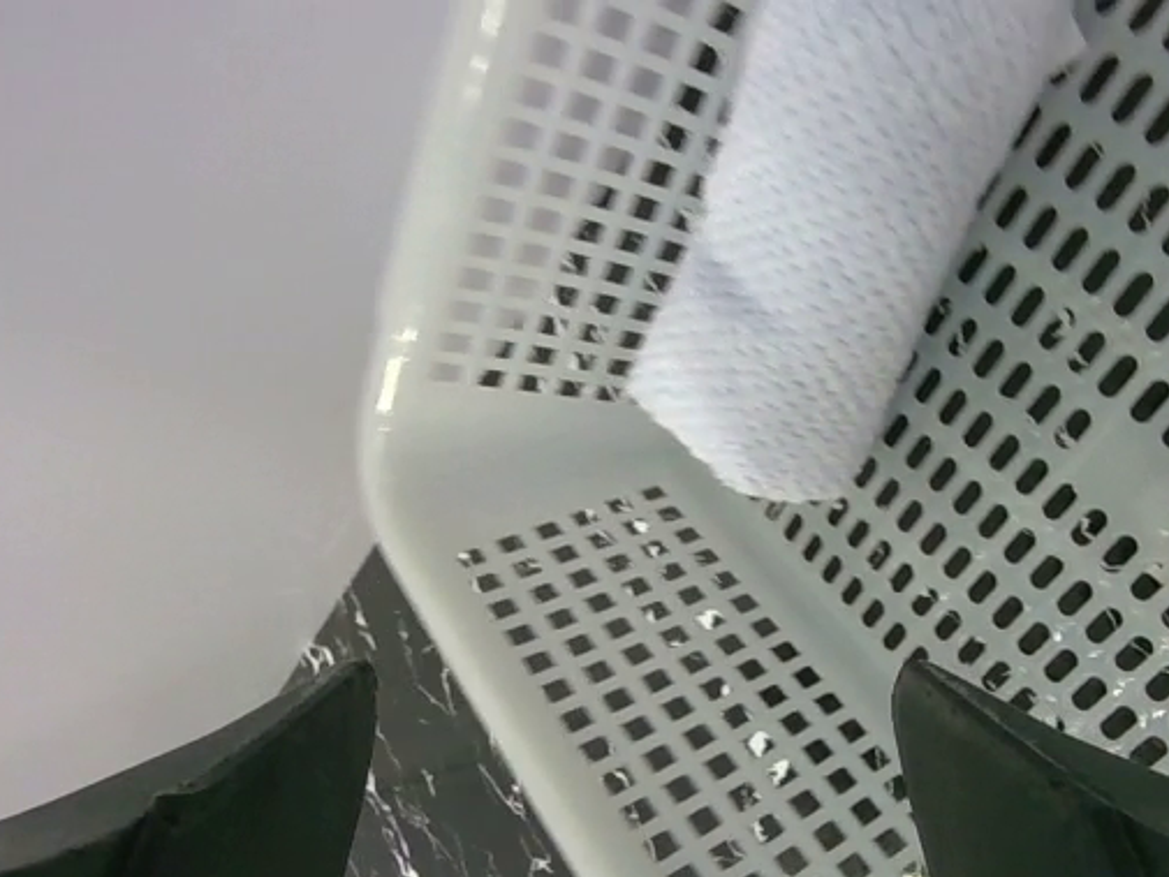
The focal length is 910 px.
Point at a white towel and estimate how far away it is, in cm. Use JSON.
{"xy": [878, 114], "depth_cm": 18.3}
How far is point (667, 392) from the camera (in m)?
0.24
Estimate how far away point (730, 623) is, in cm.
27.3
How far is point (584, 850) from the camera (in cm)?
22.4
